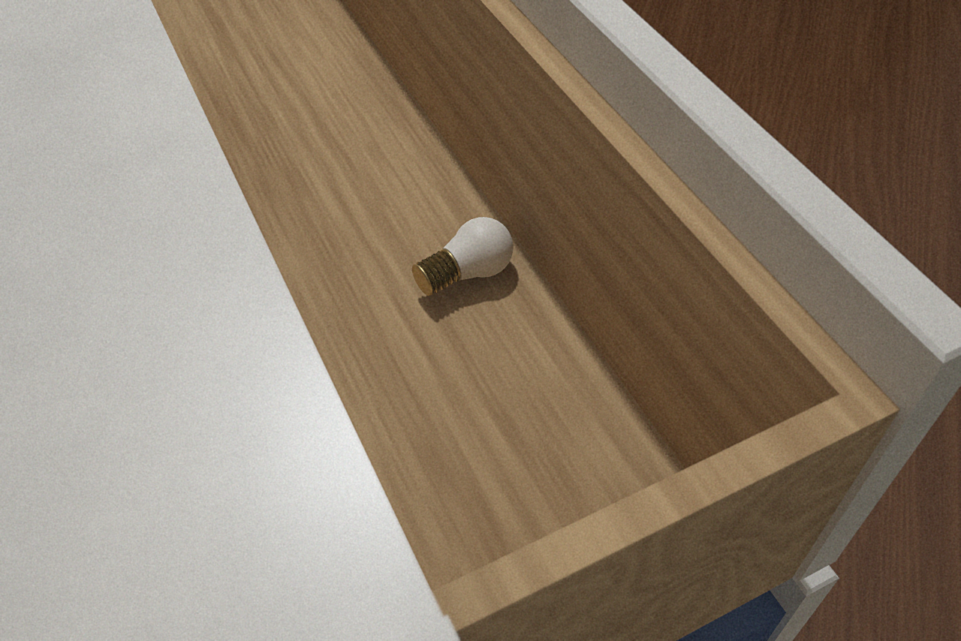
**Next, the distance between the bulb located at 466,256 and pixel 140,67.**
About 4.9 inches

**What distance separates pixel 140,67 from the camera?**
About 7.2 inches

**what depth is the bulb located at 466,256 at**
About 11.2 inches

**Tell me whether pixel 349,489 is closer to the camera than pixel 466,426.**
Yep

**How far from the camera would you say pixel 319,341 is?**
About 11.2 inches

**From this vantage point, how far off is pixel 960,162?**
About 41.7 inches

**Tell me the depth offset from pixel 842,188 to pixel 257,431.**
About -35.9 inches

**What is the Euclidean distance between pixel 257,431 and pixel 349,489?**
About 0.7 inches

